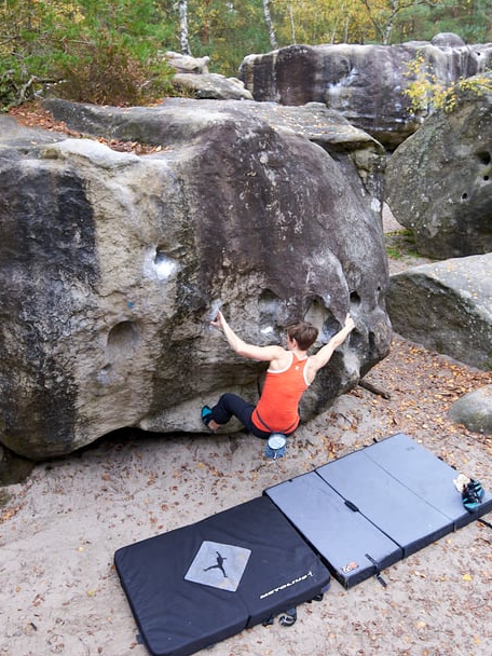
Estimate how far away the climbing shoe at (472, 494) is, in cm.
491.8
